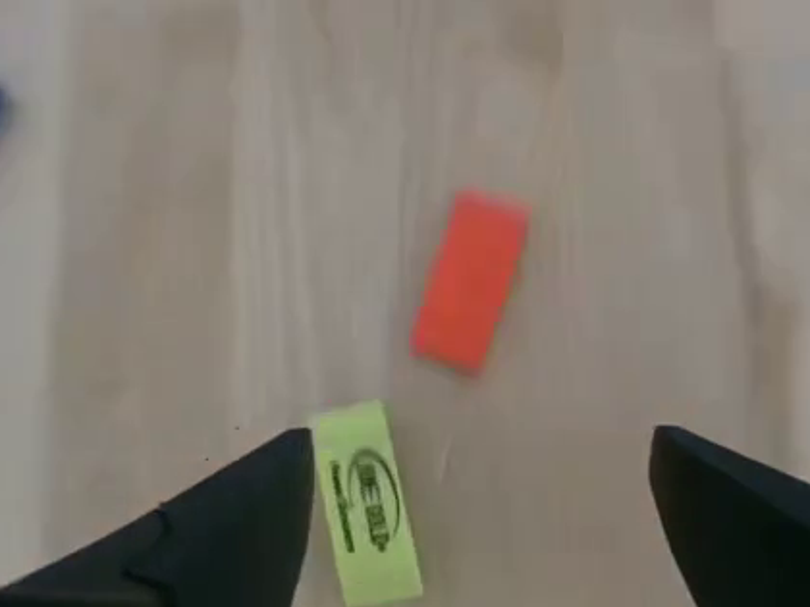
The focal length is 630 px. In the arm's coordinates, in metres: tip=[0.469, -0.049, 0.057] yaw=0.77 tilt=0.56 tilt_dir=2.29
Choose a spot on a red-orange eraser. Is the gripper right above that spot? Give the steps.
Red-orange eraser: at (471, 282)
Spot straight below the gripper: (461, 467)
Gap right in the picture ≈ 0.003 m
Gap up in the picture ≈ 0.047 m
Picture right, in the arm's axes = (cos(yaw), sin(yaw)) = (cos(0.77), sin(0.77)) = (0.718, 0.696)
Picture up, in the arm's axes = (-sin(yaw), cos(yaw)) = (-0.696, 0.718)
Move = gap right · picture right + gap up · picture up = 0.003 · (0.718, 0.696) + 0.047 · (-0.696, 0.718) = (-0.031, 0.036) m
Goal = tip + move = (0.469, -0.049) + (-0.031, 0.036) = (0.438, -0.013) m
Length of the move = √((-0.031)² + 0.036²) = 0.048 m
Lined up (within 0.02 m)? 0.048 ≥ 0.02, so no
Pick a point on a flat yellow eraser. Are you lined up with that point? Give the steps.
Flat yellow eraser: at (367, 503)
Spot straight below the gripper: (461, 467)
Gap right in the picture ≈ -0.025 m
Gap up in the picture ≈ -0.010 m
Picture right, in the arm's axes = (cos(yaw), sin(yaw)) = (cos(0.77), sin(0.77)) = (0.718, 0.696)
Picture up, in the arm's axes = (-sin(yaw), cos(yaw)) = (-0.696, 0.718)
Move = gap right · picture right + gap up · picture up = -0.025 · (0.718, 0.696) + (-0.010) · (-0.696, 0.718) = (-0.011, -0.025) m
Goal = tip + move = (0.469, -0.049) + (-0.011, -0.025) = (0.458, -0.074) m
Length of the move = √((-0.011)² + (-0.025)²) = 0.027 m
Lined up (within 0.02 m)? 0.027 ≥ 0.02, so no
